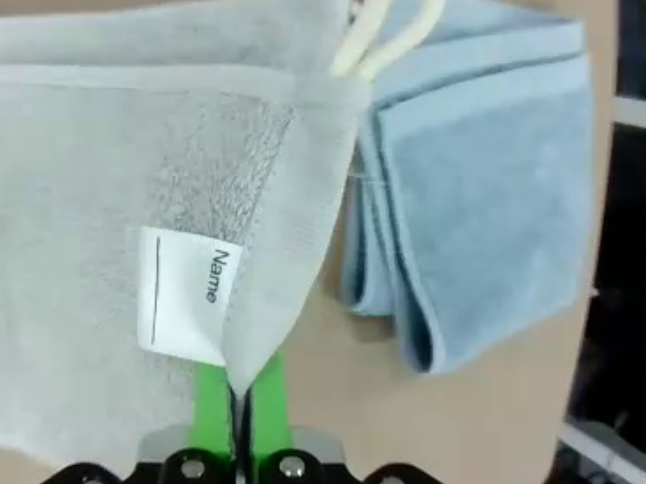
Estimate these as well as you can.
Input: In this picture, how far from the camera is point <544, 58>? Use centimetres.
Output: 35 centimetres
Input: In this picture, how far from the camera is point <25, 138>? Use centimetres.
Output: 22 centimetres
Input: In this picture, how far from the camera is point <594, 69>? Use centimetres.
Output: 40 centimetres
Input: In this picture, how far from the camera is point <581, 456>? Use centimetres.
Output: 169 centimetres
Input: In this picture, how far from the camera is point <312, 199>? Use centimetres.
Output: 13 centimetres
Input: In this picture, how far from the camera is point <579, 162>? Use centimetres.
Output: 39 centimetres
